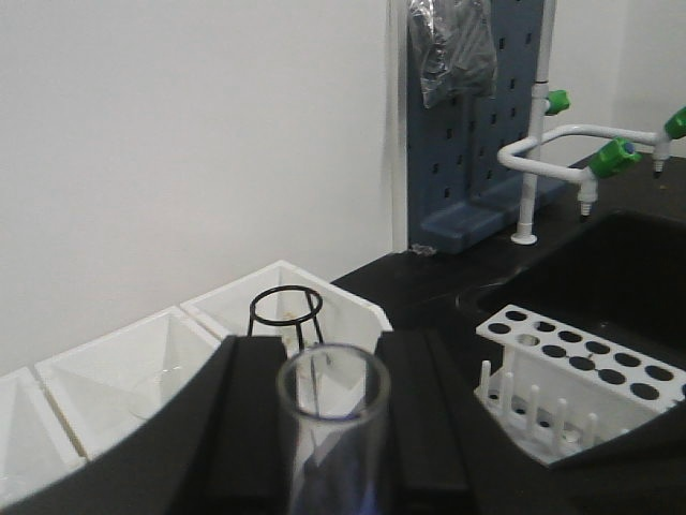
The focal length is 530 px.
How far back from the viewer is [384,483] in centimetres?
8.8

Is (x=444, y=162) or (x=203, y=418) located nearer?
(x=203, y=418)

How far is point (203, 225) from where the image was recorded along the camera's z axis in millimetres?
697

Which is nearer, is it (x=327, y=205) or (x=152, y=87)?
(x=152, y=87)

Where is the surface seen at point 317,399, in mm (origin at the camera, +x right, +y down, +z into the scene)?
(-4, 32, 103)

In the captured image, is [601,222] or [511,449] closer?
[511,449]

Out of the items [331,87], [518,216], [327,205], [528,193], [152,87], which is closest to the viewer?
[152,87]

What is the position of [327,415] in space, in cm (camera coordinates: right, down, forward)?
(-0.2, 3.0, 8.8)

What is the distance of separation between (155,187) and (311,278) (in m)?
0.22

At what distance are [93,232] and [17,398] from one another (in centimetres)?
18.8

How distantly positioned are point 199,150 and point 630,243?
83.7 cm

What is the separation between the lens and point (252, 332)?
0.60 meters

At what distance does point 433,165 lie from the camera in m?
0.94

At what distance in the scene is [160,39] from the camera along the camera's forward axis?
598 millimetres

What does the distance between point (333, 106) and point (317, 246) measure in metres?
0.22

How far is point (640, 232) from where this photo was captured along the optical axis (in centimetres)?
102.1

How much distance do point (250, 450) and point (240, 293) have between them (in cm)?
60.5

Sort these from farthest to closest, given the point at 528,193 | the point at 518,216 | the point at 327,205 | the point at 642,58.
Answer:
the point at 642,58, the point at 518,216, the point at 528,193, the point at 327,205

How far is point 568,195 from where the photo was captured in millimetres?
1151

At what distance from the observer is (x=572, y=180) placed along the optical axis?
2.457 ft

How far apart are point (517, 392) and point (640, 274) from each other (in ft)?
2.01

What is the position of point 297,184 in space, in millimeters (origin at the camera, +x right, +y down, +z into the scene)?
(-60, -77, 784)

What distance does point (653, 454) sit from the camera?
0.699ft
